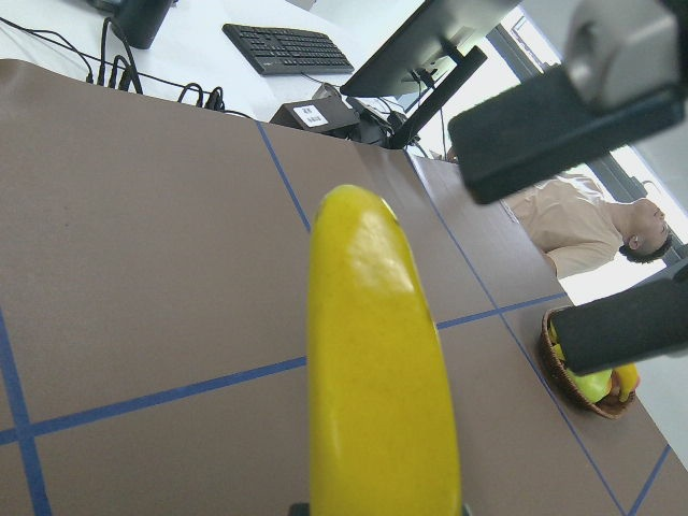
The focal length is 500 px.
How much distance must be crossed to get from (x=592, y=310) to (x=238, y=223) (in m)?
0.491

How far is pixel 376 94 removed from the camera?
1.101m

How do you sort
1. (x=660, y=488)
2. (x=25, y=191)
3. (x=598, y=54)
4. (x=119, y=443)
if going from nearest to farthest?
(x=598, y=54)
(x=119, y=443)
(x=25, y=191)
(x=660, y=488)

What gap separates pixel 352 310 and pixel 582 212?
1998 millimetres

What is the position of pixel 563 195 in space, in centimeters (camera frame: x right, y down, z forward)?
(85.7, -25.3, 194.6)

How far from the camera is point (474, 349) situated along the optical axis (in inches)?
32.25

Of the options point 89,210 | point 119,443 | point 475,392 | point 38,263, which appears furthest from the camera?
point 475,392

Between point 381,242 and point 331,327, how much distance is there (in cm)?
3.5

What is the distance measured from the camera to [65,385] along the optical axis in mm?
394

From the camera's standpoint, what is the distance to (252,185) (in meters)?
0.690

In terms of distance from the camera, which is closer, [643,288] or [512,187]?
[512,187]

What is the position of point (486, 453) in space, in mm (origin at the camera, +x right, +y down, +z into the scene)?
(196, 266, 687)

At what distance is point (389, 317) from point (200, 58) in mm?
988

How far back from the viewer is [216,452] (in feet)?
1.453

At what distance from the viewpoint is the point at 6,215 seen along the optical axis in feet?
1.453

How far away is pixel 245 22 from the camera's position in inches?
47.89

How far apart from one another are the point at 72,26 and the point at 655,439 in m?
1.378

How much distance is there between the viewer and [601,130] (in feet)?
0.397

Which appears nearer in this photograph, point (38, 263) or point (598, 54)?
point (598, 54)

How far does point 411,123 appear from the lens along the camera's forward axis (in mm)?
1200

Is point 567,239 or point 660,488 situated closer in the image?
point 660,488

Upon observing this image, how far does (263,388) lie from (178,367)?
9.1 centimetres

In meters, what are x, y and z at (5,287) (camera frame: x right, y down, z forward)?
(-0.277, 0.023, 0.408)
